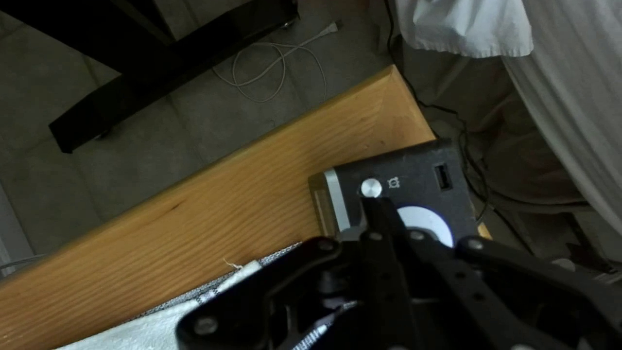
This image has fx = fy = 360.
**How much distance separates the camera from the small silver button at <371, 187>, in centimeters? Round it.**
~18 cm

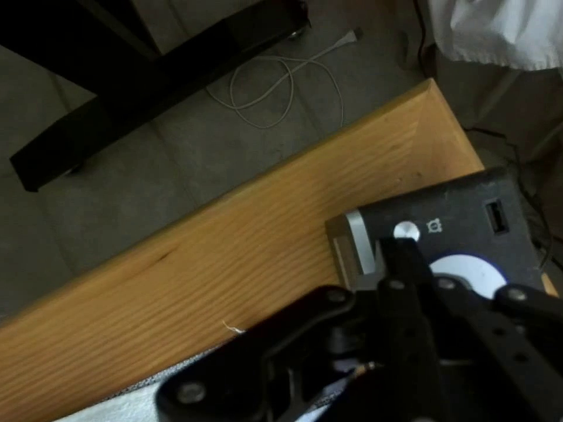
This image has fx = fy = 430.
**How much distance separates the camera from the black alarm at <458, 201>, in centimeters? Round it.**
~17 cm

